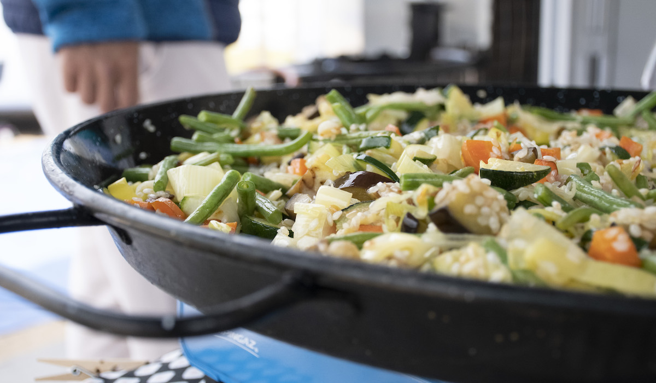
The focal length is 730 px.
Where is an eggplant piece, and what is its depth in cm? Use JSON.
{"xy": [359, 183], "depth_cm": 41.9}
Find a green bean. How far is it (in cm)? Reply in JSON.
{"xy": [240, 147], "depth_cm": 51.4}
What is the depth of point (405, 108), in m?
0.592
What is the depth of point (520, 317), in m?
0.272
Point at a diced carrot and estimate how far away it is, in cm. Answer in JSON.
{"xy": [614, 247], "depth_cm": 32.6}
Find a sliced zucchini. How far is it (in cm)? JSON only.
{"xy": [512, 173], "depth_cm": 39.4}
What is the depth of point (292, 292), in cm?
27.6
